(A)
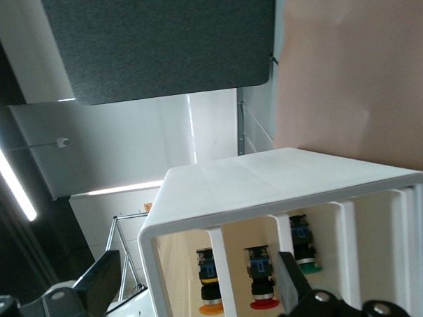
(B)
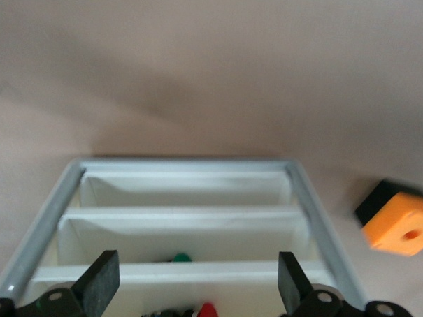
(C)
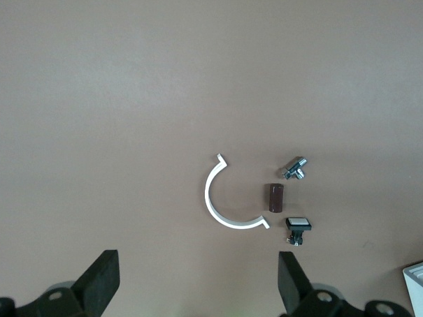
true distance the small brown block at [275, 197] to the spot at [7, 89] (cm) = 61.6
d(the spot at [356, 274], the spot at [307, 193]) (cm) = 24.9
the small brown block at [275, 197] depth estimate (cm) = 58.8
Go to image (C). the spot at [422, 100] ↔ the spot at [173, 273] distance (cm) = 68.3
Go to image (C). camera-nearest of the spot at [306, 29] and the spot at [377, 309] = spot at [377, 309]
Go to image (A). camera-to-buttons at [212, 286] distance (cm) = 32.6
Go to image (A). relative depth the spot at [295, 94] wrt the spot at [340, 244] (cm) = 28.6
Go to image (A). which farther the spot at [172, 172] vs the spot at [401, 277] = spot at [172, 172]
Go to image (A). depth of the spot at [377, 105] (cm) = 33.6
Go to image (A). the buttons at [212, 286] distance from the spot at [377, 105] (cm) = 30.4
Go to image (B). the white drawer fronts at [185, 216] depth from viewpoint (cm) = 28.0
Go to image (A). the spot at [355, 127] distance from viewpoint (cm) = 38.5
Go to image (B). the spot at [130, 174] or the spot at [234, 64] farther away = spot at [130, 174]
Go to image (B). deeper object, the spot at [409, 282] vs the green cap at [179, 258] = spot at [409, 282]
